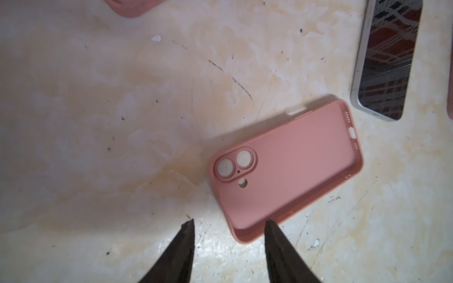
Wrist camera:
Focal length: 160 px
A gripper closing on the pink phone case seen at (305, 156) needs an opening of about 76 mm.
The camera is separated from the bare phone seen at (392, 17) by 176 mm.
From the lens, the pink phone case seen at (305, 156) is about 155 mm away.
